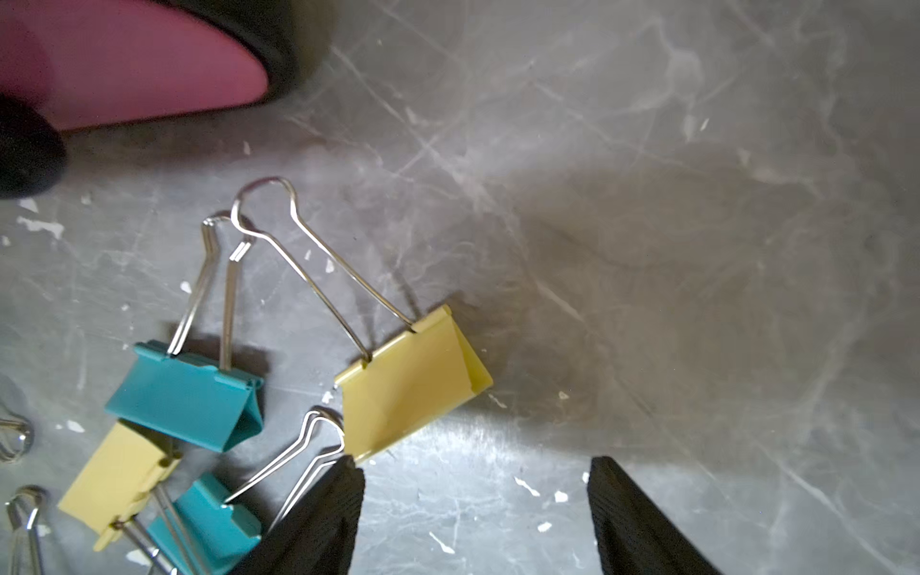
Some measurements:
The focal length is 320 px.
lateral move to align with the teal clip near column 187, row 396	Left: 4.3 in
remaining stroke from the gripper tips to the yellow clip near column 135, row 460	0.9 in
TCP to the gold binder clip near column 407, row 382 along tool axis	0.9 in
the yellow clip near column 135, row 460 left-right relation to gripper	Left
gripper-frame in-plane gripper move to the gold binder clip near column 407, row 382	Left: 0.9 in, up: 0.4 in
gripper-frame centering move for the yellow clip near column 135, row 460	Left: 5.2 in, down: 1.0 in
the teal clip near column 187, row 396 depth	4.9 in
